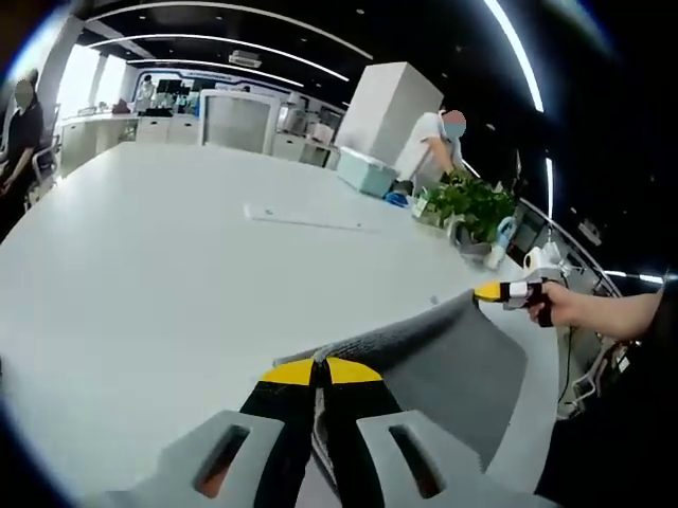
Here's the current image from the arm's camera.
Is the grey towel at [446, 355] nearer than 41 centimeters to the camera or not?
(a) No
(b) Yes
b
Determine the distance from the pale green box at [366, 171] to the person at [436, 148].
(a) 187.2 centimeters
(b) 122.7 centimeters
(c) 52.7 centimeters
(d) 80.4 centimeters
d
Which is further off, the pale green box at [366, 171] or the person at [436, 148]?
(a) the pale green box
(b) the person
b
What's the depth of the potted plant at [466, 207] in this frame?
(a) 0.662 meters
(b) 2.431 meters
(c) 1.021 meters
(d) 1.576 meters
a
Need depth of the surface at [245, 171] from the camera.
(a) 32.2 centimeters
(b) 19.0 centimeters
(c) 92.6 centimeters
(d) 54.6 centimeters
d
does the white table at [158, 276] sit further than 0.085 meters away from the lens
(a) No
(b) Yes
b
